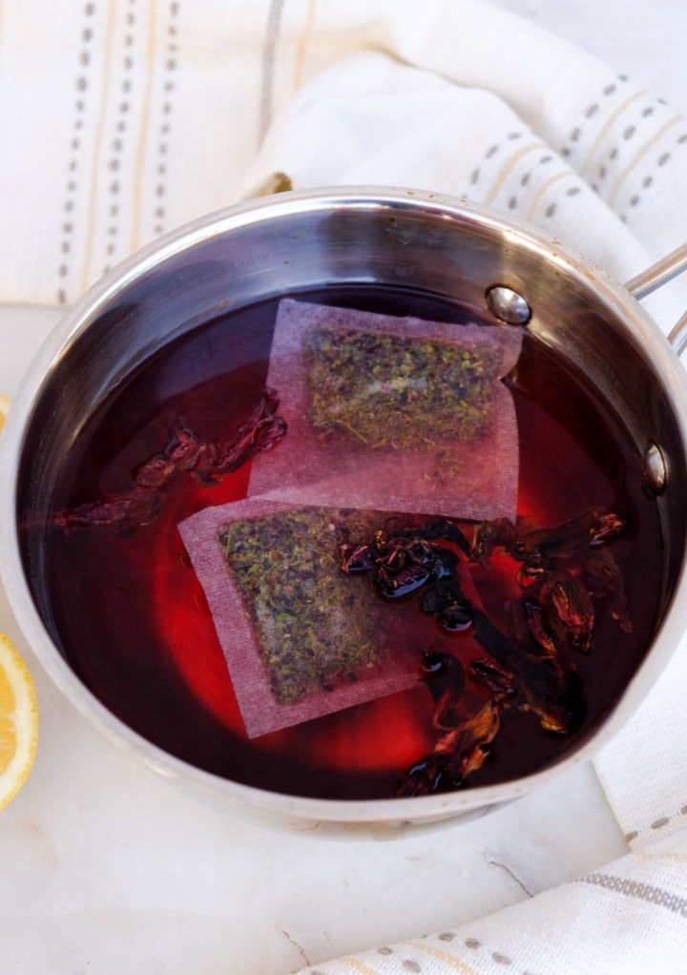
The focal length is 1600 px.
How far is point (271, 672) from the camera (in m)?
0.372
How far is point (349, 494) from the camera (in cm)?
39.6
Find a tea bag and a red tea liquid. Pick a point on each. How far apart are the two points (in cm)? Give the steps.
Tea bag: at (393, 413), depth: about 40.9 cm
Red tea liquid: at (172, 617), depth: about 37.9 cm
Difference in the image plane: about 7.3 cm
Depth difference = 40.9 - 37.9 = 3.0 cm
Straight-line distance = sqrt(difference in the image plane^2 + depth difference^2) = sqrt(7.3^2 + 3.0^2) = 7.9 cm
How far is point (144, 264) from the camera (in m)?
0.385
